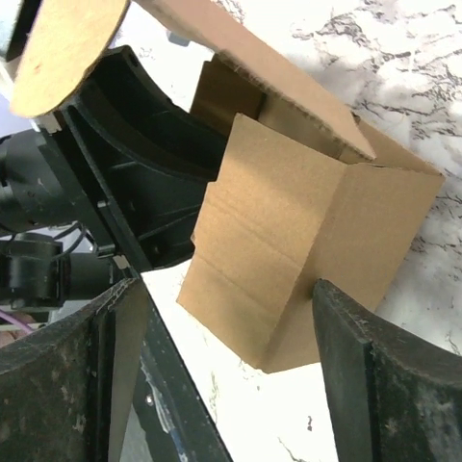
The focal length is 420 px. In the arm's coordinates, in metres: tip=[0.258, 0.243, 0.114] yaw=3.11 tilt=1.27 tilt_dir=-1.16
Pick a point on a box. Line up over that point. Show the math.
Box: at (320, 194)
Where the gripper would land: (253, 287)
Gap right in the picture ≈ 0.034 m
Gap up in the picture ≈ 0.028 m
Picture right, in the arm's axes = (cos(yaw), sin(yaw)) = (cos(3.11), sin(3.11)) = (-1.000, 0.032)
Picture up, in the arm's axes = (-sin(yaw), cos(yaw)) = (-0.032, -1.000)
Move = gap right × picture right + gap up × picture up = 0.034 × (-1.000, 0.032) + 0.028 × (-0.032, -1.000) = (-0.035, -0.027) m
New position = tip + move = (0.258, 0.243) + (-0.035, -0.027) = (0.223, 0.216) m
Length of the move = √((-0.035)² + (-0.027)²) = 0.044 m
Lined up to begin with (within 0.02 m)? 0.044 ≥ 0.02, so no
